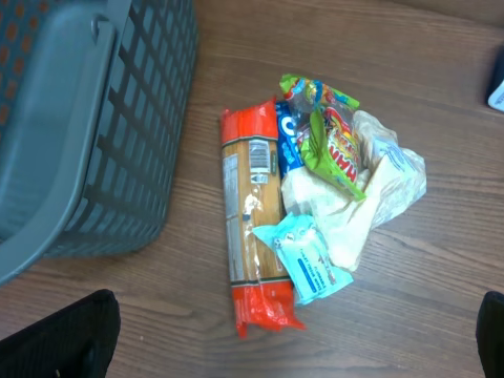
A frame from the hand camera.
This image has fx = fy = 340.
**I need the distance from the fingertips to the small blue packet at x=294, y=237.**
29.7 centimeters

